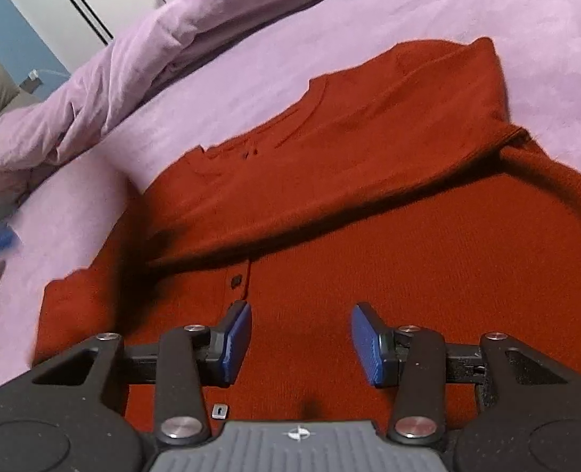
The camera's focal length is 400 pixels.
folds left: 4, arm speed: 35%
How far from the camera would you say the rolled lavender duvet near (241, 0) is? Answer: It's about 720 millimetres away.
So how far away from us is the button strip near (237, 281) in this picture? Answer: 274 millimetres.
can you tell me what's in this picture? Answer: a rust-red garment with buttons is lying partly folded on pale lavender bedding, with a black gripper along the bottom and something blurry on the left.
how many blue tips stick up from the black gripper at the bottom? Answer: there are two blue tips.
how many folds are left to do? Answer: 4 folds
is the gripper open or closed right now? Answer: it's open
